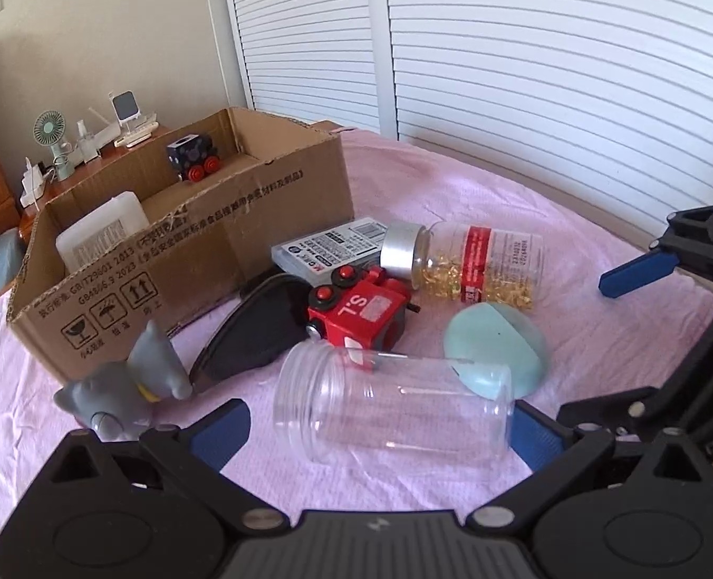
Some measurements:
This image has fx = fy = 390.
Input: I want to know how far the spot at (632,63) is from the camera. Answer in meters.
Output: 0.304 meters.
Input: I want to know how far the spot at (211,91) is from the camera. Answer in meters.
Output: 1.182 meters.
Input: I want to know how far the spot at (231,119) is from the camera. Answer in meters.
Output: 0.421 meters.
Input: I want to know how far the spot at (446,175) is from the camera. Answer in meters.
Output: 0.349 meters.
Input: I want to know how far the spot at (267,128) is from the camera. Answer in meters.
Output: 0.349 meters.
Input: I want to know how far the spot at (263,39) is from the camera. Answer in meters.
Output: 0.959 meters.
